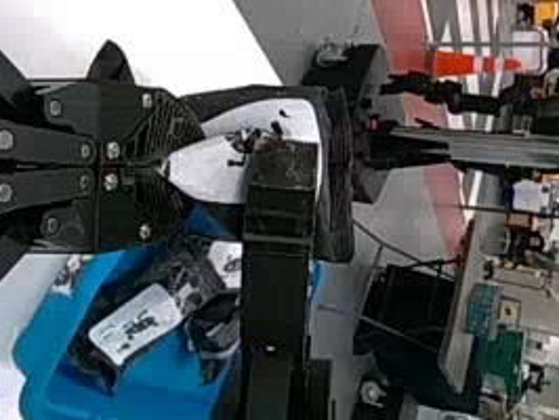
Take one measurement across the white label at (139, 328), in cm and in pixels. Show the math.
True span ~ 3.8 cm
Opposite edges: (124, 307), (149, 343)
Span in the image = sqrt((149 - 124)**2 + (343 - 307)**2) = 44 px
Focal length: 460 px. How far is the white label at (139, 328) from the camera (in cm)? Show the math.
Depth = focal length * true span / span in the image = 460 * 3.8 / 44 = 39.7 cm
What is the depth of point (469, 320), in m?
2.40
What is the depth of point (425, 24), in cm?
377.5
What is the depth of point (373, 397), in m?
3.01
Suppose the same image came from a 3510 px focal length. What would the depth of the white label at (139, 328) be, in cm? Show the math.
Depth = focal length * true span / span in the image = 3510 * 3.8 / 44 = 303.1 cm
